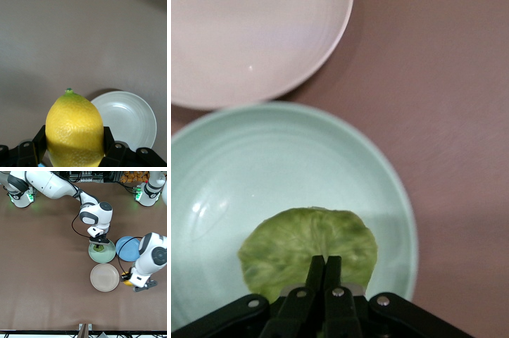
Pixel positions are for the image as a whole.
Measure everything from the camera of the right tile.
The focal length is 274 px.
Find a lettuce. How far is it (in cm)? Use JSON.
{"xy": [293, 247], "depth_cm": 15.2}
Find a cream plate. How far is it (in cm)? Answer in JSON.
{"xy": [230, 41], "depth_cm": 21.8}
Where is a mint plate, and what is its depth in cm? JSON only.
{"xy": [258, 169], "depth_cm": 20.6}
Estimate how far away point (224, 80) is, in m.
0.210
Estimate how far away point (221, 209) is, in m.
0.202
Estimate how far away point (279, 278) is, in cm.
14.9
